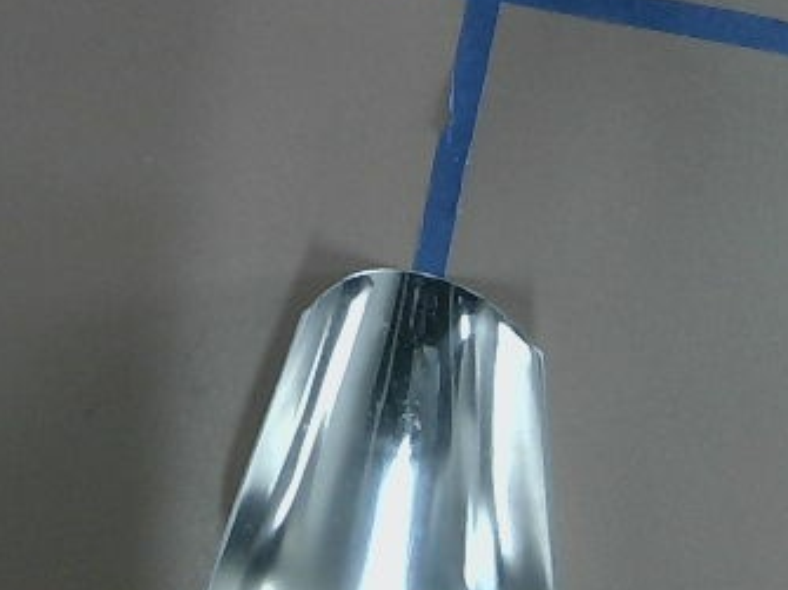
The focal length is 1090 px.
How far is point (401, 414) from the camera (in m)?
0.311
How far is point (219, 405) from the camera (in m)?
0.333
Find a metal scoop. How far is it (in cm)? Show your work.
Pixel: (391, 539)
Edges: (236, 499), (549, 499)
Size in the image = 549 - 236 = 313 px
Physical size ≈ 9.1 cm
Depth = focal length * physical size / size in the image = 1090 * 9.1 / 313 = 31.7 cm
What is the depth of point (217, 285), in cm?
33.1
